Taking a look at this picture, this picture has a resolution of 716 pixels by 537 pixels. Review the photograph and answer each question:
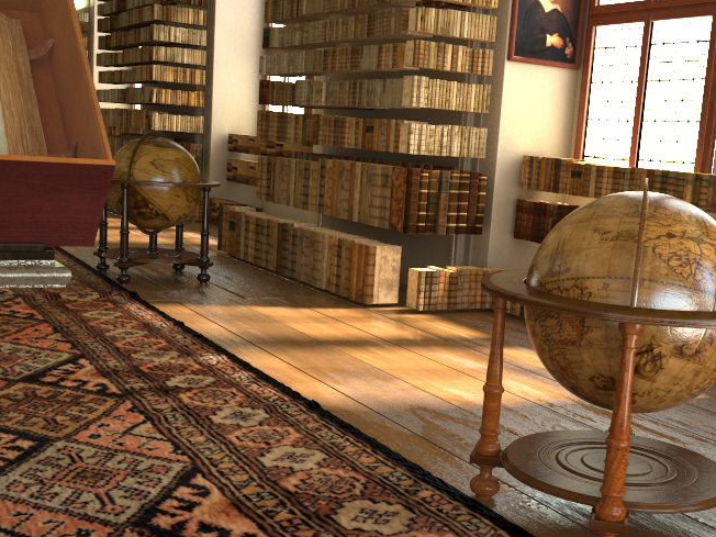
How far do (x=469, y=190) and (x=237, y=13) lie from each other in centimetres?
827

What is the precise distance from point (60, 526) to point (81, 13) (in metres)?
20.6

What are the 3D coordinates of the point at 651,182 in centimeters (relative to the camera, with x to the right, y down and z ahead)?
(238, -70, 782)

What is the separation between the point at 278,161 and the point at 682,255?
8.24 m

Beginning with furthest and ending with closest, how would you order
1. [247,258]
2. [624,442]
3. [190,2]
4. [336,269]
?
1. [190,2]
2. [247,258]
3. [336,269]
4. [624,442]

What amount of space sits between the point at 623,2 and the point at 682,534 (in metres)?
6.23

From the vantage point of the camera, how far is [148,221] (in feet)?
31.3

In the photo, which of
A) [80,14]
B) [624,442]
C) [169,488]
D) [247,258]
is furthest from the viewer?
[80,14]

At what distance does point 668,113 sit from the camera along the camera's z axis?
27.9 feet

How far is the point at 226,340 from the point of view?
714 centimetres

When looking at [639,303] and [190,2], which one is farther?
[190,2]

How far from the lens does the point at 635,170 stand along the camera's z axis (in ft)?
26.2

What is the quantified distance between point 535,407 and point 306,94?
5831 millimetres

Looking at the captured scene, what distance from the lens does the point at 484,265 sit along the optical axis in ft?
30.9

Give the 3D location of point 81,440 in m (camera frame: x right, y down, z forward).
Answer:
(-1.30, 0.81, 4.64)

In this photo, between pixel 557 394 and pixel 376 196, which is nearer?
pixel 557 394

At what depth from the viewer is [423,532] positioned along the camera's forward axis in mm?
3734

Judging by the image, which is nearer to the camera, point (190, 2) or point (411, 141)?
point (411, 141)

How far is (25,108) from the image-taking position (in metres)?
2.14

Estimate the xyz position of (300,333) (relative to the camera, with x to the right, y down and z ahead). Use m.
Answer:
(-0.44, 0.50, 7.56)

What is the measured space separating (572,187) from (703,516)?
16.1 ft

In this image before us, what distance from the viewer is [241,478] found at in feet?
13.9

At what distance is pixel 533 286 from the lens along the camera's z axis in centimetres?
386
